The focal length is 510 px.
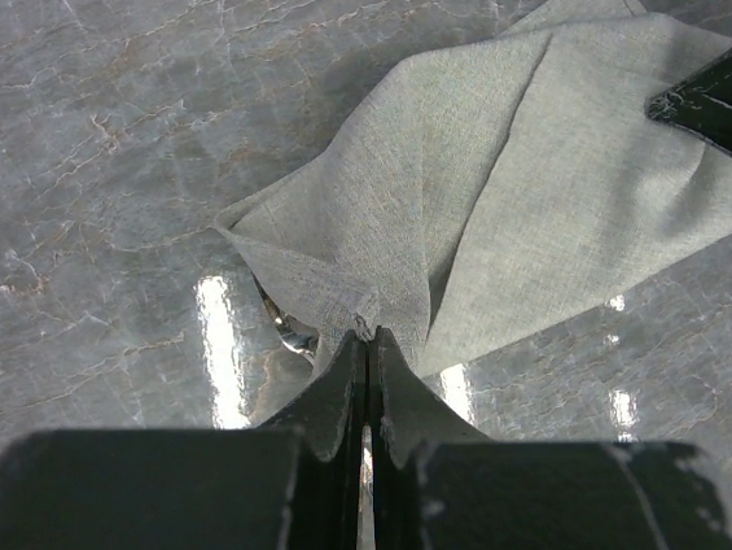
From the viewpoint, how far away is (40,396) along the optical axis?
285 mm

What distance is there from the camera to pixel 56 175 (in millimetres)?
284

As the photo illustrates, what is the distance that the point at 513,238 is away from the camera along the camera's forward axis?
314mm

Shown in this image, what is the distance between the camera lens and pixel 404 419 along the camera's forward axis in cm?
8.1

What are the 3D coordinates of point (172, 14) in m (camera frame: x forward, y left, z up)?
(0.292, 0.111, 0.150)

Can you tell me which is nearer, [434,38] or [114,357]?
[114,357]

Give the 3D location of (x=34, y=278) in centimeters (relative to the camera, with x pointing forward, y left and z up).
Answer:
(28.4, 18.5, -0.2)

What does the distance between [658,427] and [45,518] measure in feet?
1.29

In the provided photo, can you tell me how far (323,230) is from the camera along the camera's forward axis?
0.854 feet

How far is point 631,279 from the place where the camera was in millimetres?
317

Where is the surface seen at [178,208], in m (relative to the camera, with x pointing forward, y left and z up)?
(0.294, 0.108, 0.039)

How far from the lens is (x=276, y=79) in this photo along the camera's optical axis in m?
0.30

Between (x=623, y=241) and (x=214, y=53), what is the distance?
10.75 inches

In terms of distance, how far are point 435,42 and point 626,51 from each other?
12.2cm

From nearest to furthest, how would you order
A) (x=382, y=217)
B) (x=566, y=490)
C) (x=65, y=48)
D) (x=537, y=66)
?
(x=566, y=490)
(x=382, y=217)
(x=65, y=48)
(x=537, y=66)

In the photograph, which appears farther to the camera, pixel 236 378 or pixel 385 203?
pixel 236 378

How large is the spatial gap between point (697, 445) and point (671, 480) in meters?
0.40

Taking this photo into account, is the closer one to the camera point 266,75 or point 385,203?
point 385,203

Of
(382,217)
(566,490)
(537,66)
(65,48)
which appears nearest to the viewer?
(566,490)

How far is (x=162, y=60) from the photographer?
0.29m

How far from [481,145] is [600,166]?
0.08 m

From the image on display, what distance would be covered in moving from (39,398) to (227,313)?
4.45 inches

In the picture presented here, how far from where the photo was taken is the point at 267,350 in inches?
11.94
